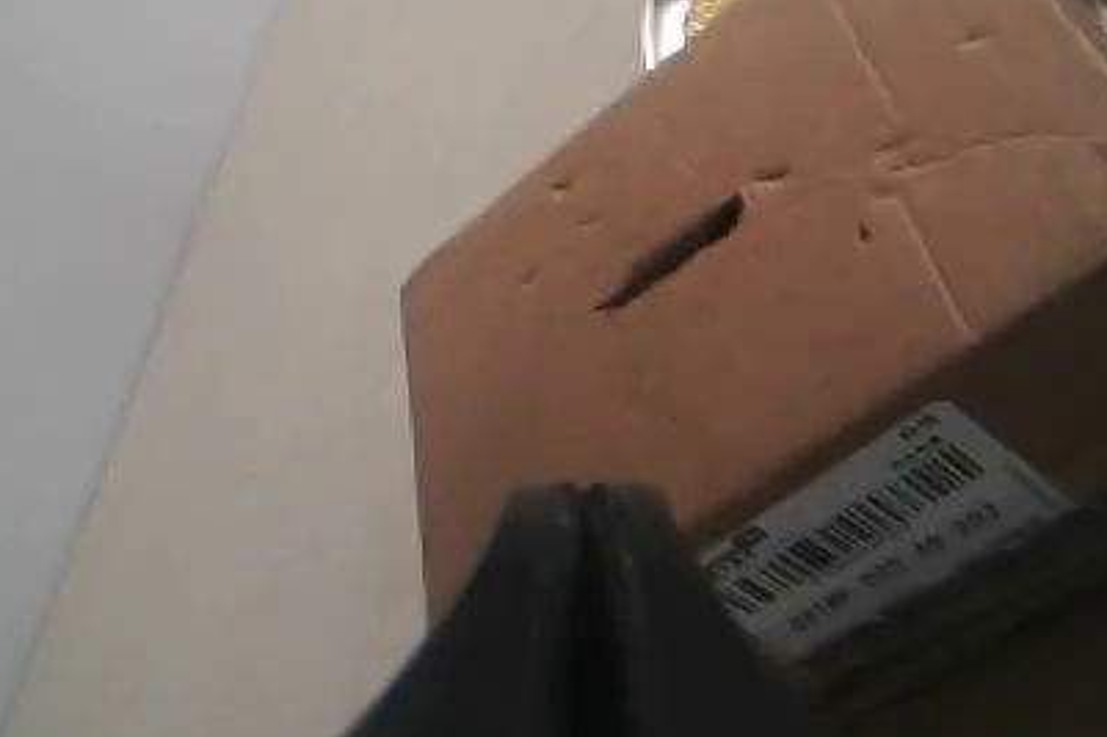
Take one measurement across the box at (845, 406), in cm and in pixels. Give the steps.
True span ≈ 15.8 cm
Endpoints: (605, 112), (1012, 611)
Span in pixels = √((1012 − 605)² + (611 − 112)²) = 644 px
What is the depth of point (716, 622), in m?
0.092
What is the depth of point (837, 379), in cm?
26.7
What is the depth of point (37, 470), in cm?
70.8
